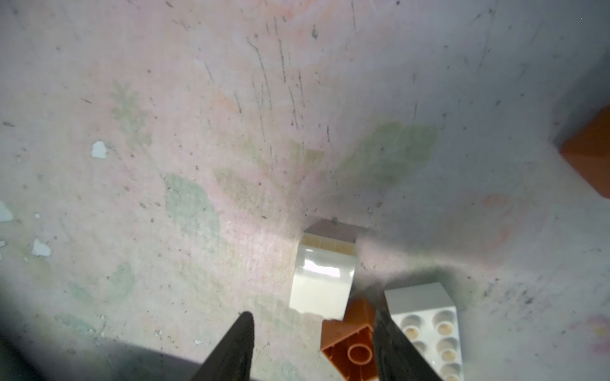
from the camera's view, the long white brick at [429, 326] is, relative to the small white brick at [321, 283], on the right.
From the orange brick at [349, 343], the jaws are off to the left as seen in the photo.
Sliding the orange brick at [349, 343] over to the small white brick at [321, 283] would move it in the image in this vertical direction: up.
